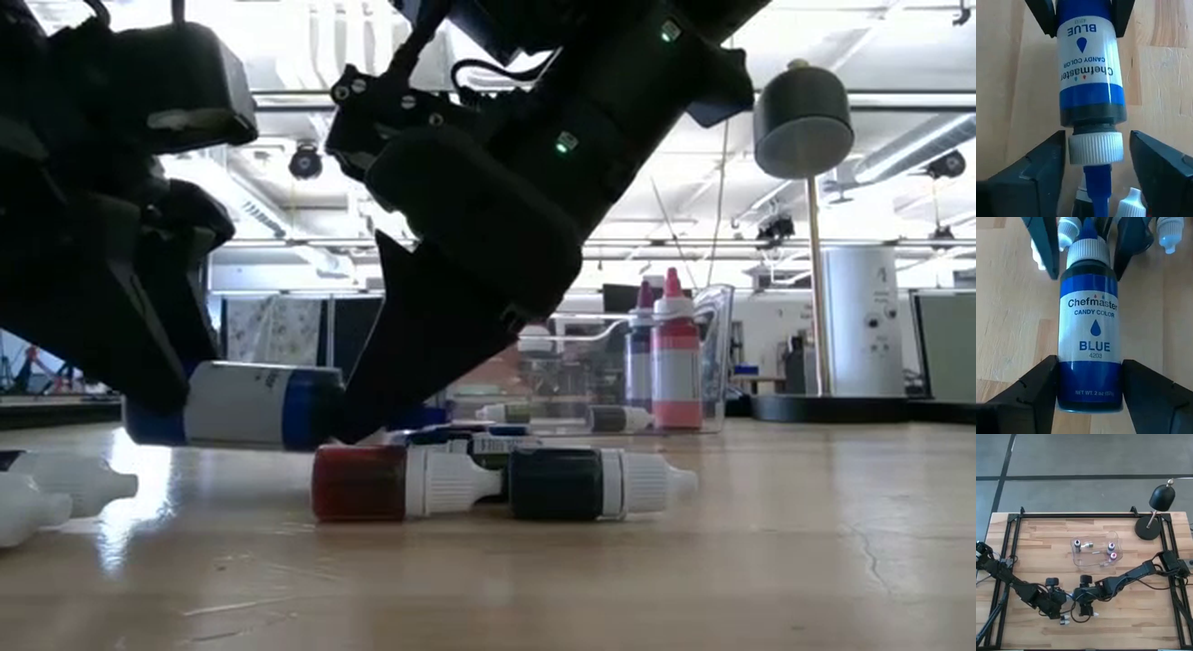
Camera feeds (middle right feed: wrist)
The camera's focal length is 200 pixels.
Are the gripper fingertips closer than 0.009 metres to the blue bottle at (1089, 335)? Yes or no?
No

